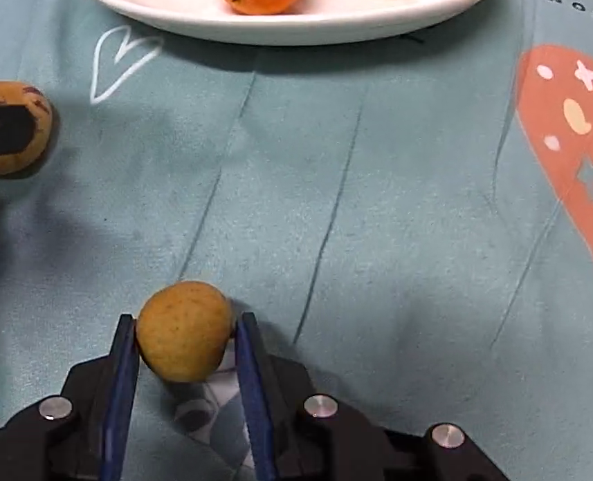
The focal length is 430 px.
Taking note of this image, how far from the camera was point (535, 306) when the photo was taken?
0.132 metres

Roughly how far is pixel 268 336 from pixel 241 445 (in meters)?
0.036

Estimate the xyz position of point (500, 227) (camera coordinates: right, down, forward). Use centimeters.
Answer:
(7.5, -0.4, 14.2)

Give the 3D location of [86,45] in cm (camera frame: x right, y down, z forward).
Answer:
(-10.5, -10.4, 18.6)

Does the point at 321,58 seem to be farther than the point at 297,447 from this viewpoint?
Yes

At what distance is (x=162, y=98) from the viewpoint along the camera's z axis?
0.167 m

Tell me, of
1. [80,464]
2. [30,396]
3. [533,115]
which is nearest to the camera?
[80,464]

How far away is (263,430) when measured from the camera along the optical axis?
0.077m

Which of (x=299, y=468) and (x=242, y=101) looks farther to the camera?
(x=242, y=101)

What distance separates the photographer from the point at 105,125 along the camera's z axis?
0.165m

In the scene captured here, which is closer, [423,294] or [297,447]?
[297,447]

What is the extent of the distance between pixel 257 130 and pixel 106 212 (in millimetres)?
66

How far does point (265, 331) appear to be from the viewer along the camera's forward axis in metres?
0.133

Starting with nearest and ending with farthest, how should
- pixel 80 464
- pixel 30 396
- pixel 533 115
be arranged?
pixel 80 464
pixel 30 396
pixel 533 115

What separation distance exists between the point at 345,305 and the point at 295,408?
0.056 metres

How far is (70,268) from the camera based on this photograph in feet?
0.464

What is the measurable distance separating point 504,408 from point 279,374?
8.3cm

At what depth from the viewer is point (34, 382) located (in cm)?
12.4

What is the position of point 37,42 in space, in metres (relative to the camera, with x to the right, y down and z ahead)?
(-0.139, -0.112, 0.186)

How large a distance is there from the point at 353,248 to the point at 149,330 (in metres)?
0.071

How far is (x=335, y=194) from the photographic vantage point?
0.486 ft

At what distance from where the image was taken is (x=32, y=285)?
0.454 feet

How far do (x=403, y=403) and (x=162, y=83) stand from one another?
15.7 centimetres
